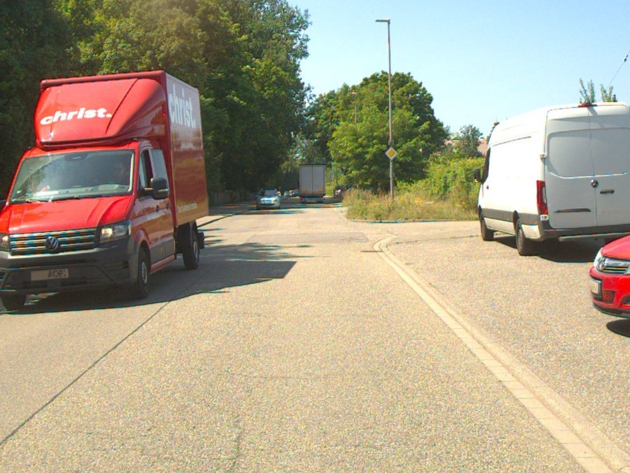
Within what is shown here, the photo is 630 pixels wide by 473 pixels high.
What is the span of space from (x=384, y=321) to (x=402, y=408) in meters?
4.00

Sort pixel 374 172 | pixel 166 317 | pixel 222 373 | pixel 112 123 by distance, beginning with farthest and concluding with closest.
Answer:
pixel 374 172
pixel 112 123
pixel 166 317
pixel 222 373

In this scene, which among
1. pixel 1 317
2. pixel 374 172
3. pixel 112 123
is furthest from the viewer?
pixel 374 172

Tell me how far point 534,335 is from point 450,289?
4.06 metres

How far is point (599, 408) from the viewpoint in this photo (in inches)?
249

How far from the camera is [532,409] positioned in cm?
653

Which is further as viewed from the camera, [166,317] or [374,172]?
[374,172]

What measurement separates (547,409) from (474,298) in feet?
18.8

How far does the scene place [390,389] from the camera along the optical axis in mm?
7162

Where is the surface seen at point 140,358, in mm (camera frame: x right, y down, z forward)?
(-1538, 1025, 8450)

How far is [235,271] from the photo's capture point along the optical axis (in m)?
16.8

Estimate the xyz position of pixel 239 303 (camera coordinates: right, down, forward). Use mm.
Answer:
(-970, 817, 12243)

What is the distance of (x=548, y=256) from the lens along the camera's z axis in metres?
17.1

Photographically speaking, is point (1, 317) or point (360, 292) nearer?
point (1, 317)

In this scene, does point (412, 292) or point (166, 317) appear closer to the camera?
point (166, 317)

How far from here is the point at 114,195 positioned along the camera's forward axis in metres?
13.5

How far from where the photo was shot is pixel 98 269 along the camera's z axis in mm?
12864

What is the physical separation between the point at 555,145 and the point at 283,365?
9712 mm

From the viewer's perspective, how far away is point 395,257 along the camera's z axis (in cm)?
1969

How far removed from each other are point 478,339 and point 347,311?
7.86 feet

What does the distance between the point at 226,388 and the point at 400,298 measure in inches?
226

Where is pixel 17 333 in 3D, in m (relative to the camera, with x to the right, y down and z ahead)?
(-3.31, 1.03, 10.71)

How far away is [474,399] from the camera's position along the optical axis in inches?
268
